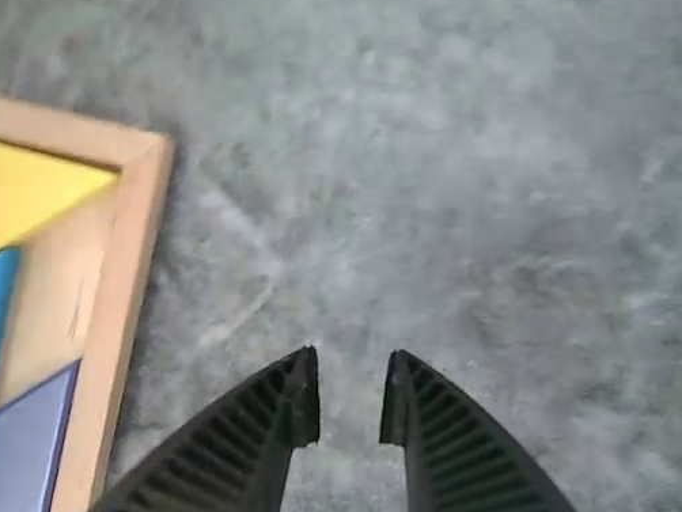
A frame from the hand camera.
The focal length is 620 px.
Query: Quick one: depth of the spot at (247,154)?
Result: 17.4 cm.
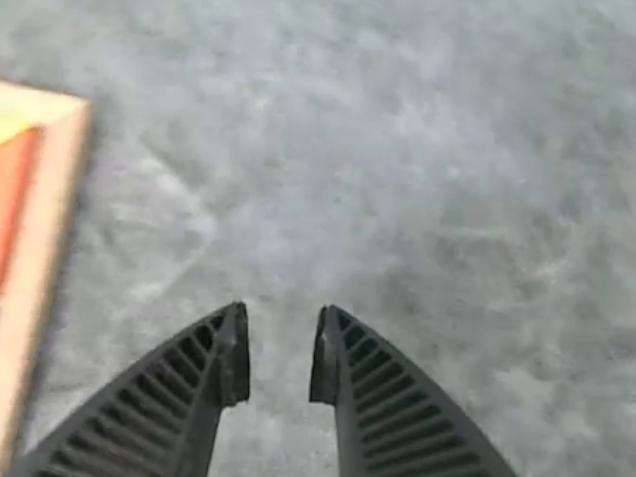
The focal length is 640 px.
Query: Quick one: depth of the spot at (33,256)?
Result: 17.8 cm.
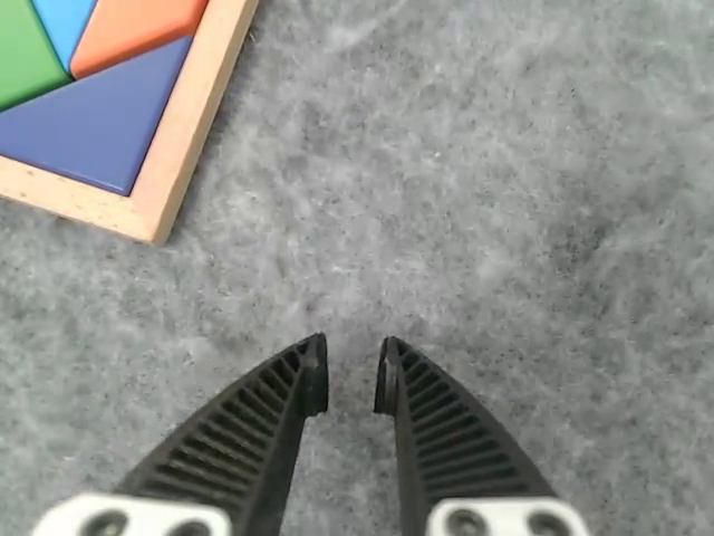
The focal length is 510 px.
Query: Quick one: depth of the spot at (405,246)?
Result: 14.2 cm.
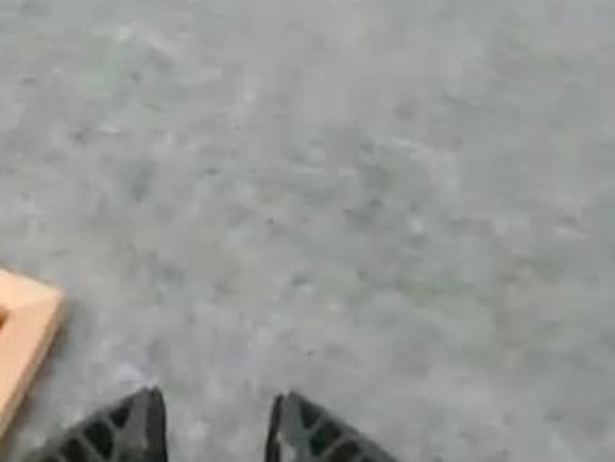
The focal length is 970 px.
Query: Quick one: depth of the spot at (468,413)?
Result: 26.7 cm.
